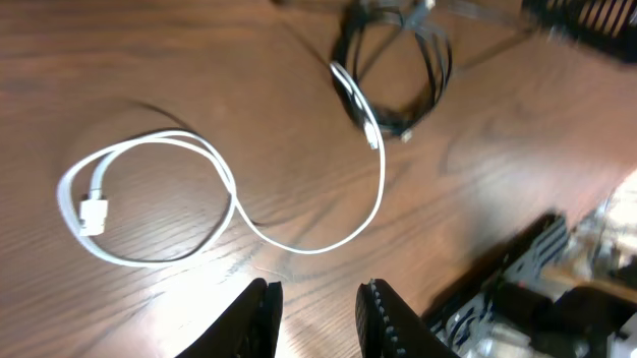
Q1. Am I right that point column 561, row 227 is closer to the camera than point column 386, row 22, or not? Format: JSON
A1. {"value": false}

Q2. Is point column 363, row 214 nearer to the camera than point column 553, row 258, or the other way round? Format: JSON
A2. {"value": "point column 363, row 214"}

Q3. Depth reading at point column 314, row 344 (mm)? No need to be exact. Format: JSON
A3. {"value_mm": 359}

